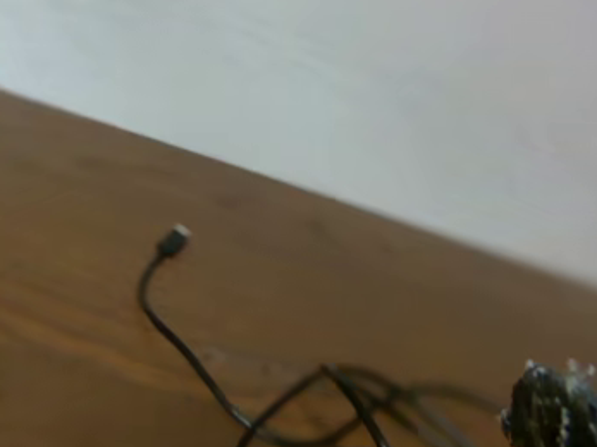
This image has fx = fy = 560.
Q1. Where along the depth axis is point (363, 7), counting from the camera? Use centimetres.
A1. 54.4

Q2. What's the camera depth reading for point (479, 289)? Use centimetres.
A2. 56.8

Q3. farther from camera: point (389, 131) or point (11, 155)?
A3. point (389, 131)

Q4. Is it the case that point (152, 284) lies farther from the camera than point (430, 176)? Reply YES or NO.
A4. NO

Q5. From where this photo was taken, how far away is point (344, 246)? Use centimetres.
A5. 54.6

